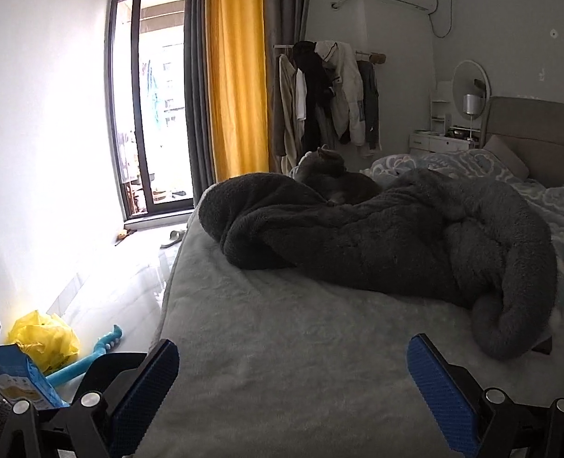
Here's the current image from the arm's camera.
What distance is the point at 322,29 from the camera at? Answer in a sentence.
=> I'd estimate 1.96m.
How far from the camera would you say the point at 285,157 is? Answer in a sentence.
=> It's roughly 2.04m from the lens.
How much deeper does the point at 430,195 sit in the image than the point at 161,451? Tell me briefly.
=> Roughly 0.34m farther from the camera.
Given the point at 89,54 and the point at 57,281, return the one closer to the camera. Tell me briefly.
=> Should be the point at 57,281.
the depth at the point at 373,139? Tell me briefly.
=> 2.06m.
